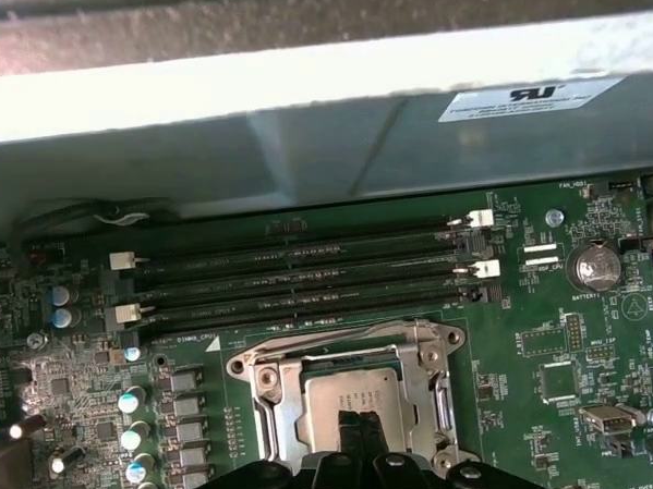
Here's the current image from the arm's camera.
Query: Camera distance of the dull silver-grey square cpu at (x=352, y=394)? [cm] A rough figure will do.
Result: Approximately 18 centimetres.
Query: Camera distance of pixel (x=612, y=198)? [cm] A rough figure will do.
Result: Approximately 19 centimetres.
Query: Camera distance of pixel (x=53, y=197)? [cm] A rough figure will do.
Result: Approximately 13 centimetres.
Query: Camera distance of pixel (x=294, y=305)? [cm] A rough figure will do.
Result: Approximately 18 centimetres.
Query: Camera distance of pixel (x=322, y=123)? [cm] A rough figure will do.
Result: Approximately 8 centimetres.
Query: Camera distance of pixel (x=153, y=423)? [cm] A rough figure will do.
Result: Approximately 18 centimetres.
